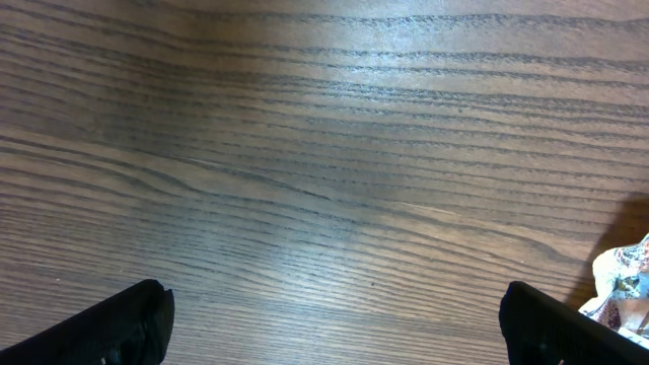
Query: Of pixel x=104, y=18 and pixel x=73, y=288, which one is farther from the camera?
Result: pixel x=73, y=288
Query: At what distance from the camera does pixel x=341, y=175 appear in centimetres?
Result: about 15.7 cm
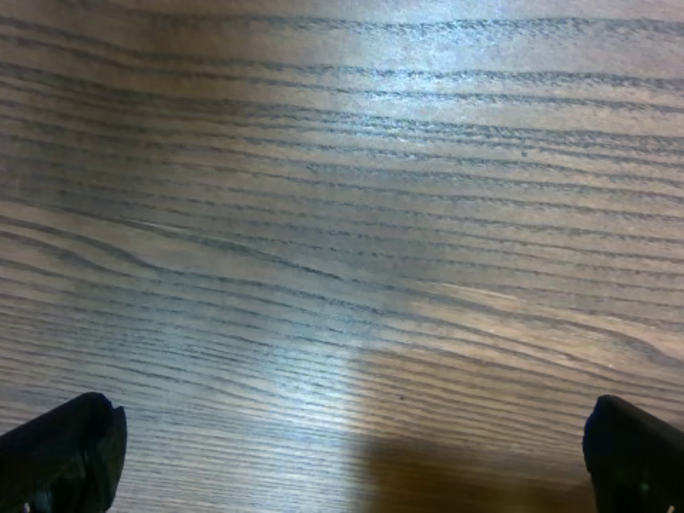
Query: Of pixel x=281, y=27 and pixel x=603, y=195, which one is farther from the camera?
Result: pixel x=603, y=195
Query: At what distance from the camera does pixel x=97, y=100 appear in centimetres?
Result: about 13.1 cm
